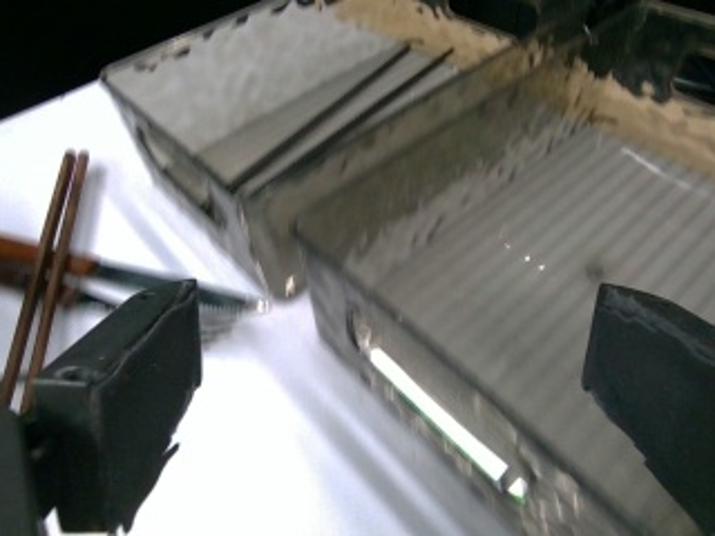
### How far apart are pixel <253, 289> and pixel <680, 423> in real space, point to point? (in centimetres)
~22 cm

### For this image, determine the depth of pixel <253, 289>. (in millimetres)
~262 mm

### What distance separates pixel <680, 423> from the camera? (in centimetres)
~7 cm

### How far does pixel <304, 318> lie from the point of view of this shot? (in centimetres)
~25 cm

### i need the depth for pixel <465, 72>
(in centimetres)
~25 cm

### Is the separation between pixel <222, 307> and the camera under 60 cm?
Yes

